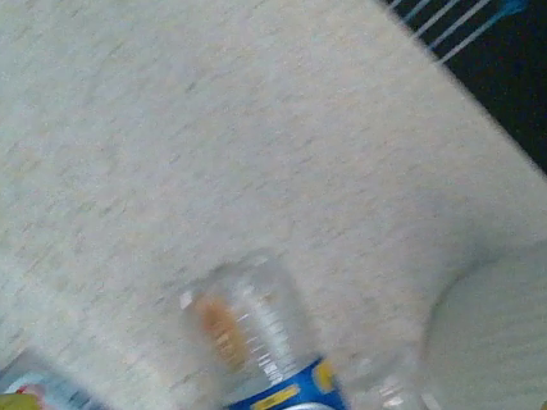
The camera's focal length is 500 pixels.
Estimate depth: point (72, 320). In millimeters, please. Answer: 245 mm
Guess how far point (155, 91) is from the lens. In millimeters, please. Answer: 322 mm
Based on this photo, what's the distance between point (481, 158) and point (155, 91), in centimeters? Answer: 31.9 cm
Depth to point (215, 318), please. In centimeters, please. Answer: 25.3 cm
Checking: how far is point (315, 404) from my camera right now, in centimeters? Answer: 22.5 cm
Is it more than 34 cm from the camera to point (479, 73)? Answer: Yes
